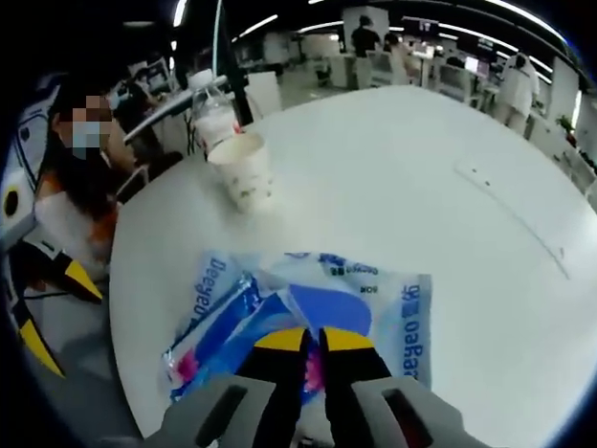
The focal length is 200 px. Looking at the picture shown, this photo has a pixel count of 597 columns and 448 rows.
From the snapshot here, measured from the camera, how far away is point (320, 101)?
517 millimetres

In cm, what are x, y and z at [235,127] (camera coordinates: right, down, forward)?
(-8.3, -12.5, 23.5)

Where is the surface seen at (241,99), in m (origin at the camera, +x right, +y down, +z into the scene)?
(-0.175, -0.376, 0.510)

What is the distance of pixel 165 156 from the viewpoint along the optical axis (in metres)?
1.257

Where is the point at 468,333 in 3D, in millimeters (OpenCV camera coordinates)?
(146, 94, 109)

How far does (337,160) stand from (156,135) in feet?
5.448

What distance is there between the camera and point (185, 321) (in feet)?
0.546

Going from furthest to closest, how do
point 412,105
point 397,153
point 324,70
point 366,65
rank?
point 324,70 → point 366,65 → point 412,105 → point 397,153

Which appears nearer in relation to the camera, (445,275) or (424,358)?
(424,358)

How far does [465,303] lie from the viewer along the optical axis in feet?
0.418

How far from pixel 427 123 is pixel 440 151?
0.484ft

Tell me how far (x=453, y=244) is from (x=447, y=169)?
14.9cm

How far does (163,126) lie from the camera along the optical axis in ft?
3.843

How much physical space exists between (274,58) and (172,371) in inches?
198.25

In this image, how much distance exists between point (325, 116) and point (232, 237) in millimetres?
363

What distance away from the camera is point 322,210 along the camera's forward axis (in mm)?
230

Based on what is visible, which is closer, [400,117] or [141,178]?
[400,117]

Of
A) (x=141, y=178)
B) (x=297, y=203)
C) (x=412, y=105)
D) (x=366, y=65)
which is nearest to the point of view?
(x=297, y=203)

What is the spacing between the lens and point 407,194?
225 millimetres

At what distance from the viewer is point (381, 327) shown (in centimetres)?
12.9

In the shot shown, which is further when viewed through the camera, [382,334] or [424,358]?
[382,334]

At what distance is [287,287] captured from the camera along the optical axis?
0.531 ft

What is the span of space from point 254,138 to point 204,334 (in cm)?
20.7
